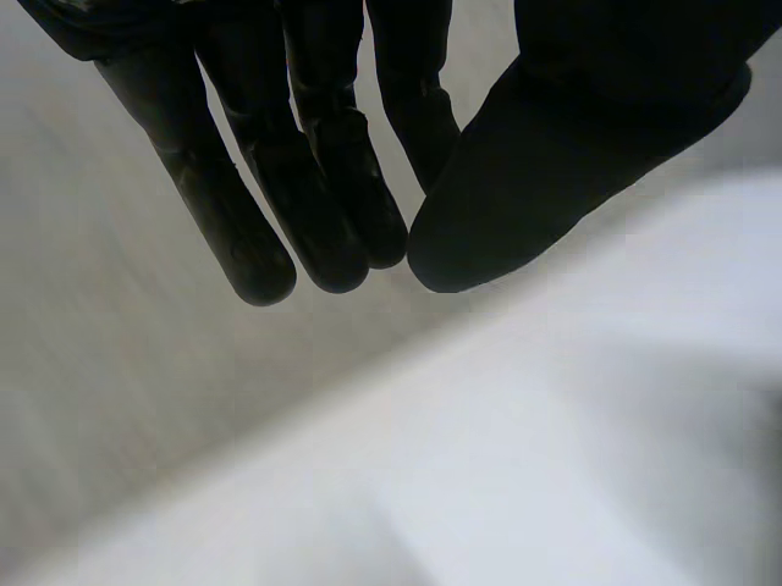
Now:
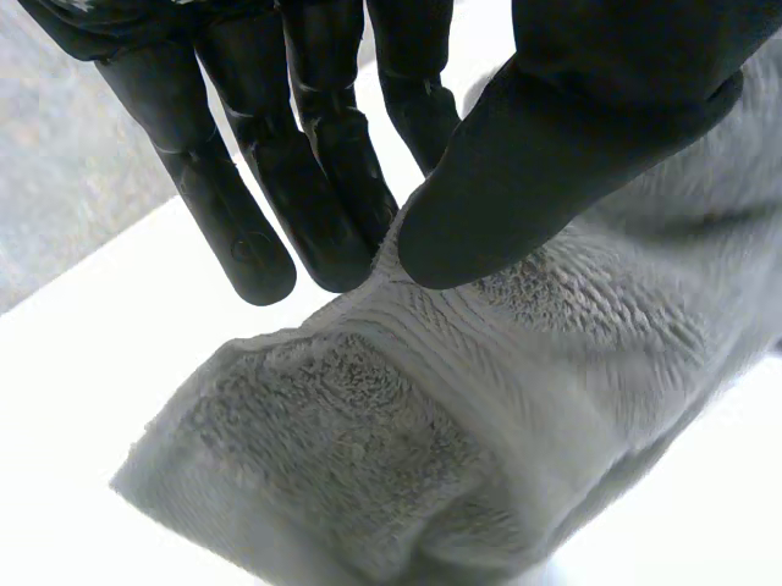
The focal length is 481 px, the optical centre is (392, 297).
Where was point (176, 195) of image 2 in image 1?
[261, 438]
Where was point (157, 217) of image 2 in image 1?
[236, 465]
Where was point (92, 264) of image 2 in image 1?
[159, 513]
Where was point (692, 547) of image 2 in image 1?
out of view
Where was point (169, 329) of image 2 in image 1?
out of view
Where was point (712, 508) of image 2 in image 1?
out of view
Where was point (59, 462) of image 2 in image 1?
out of view
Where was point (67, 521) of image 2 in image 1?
out of view
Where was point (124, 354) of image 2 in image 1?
out of view
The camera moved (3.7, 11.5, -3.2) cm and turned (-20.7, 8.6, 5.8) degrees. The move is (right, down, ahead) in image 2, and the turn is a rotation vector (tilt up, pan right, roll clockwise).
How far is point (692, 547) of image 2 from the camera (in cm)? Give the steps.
Same point in image 1: out of view, so can't triangulate
Depth ~ 25.6 cm
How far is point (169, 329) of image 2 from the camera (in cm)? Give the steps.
Same point in image 1: out of view, so can't triangulate
Depth ~ 45.1 cm
